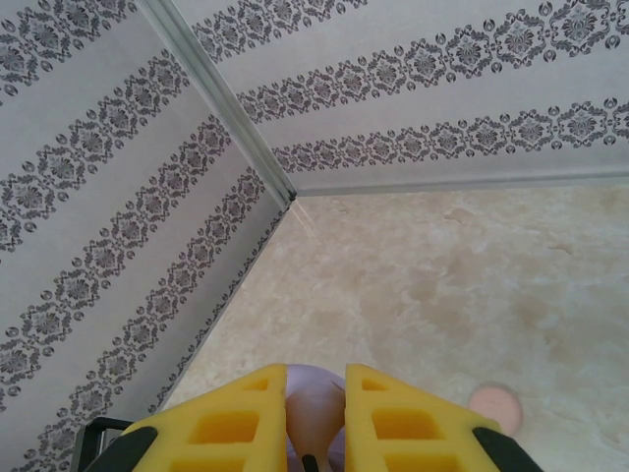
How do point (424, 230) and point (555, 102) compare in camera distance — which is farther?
point (424, 230)

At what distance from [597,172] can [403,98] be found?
0.29m

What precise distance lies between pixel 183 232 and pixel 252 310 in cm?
19.6

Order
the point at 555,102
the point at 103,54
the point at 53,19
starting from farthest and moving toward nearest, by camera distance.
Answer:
the point at 103,54 > the point at 53,19 > the point at 555,102

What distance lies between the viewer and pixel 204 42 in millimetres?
683

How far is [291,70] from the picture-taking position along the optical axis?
2.125 ft

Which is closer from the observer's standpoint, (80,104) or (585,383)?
(585,383)

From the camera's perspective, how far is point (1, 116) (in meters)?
0.50

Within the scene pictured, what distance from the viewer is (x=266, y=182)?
871mm

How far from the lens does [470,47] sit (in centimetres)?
49.5

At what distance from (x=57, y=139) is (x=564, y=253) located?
0.70 meters

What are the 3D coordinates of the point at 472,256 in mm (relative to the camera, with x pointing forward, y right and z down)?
(535, 219, 22)

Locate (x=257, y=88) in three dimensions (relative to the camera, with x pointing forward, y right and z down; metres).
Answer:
(0.715, -0.105, -0.280)

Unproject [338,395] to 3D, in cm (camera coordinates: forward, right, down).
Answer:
(9.3, 0.6, 3.7)

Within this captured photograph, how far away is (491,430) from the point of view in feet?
0.21

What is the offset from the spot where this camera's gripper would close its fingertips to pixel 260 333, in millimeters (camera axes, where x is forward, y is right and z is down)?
(532, -88, 116)

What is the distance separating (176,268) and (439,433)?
2.289ft

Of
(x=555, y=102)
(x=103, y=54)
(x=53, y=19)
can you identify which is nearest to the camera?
(x=555, y=102)

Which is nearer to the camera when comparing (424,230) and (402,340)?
(402,340)

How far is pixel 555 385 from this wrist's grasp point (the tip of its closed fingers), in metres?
0.40

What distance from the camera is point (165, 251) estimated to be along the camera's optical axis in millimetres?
689

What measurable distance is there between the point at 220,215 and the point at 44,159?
31.6cm

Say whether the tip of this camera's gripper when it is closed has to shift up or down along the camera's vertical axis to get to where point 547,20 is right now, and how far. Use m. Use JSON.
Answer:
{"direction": "up", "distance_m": 0.287}

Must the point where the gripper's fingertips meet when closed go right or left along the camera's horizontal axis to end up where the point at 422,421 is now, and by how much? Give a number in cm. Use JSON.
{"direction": "right", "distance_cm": 1.9}

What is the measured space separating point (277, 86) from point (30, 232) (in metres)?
0.45

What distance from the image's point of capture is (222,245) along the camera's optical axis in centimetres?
78.7

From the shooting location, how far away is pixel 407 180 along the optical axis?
2.367ft
